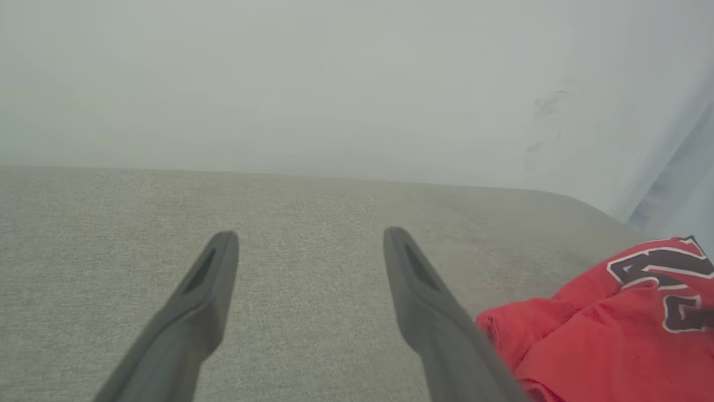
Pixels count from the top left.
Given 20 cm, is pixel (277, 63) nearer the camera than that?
no
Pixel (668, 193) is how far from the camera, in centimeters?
Maybe 106.7 cm.
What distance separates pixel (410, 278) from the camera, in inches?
The camera is 3.4 in from pixel (410, 278).
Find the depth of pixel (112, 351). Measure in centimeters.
About 19.0 cm.
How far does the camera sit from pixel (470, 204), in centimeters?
Around 49.8 cm.
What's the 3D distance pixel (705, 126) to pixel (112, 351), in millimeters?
I'd say 1349 mm.
